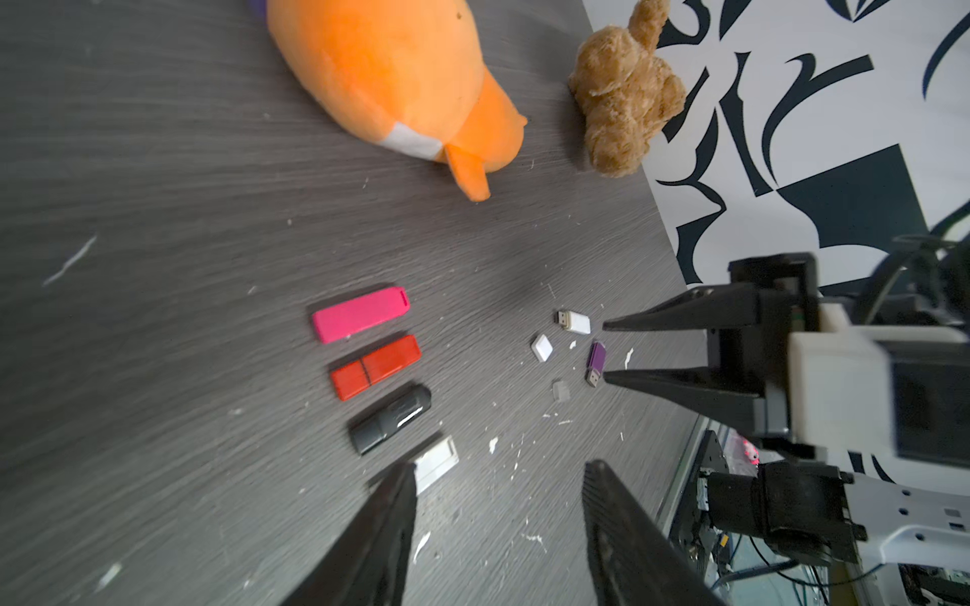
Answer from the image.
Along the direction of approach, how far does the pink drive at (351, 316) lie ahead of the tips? 4.4 in
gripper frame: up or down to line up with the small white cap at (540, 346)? down
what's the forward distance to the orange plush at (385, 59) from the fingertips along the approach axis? 5.4 in
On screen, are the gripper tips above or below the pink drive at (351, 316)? below
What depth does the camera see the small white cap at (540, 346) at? 12.1 in
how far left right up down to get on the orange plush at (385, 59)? 2.1 in left; 4.3 in up
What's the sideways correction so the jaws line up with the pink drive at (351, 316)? 3.3 in left
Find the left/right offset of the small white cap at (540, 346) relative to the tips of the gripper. 1.7 in right
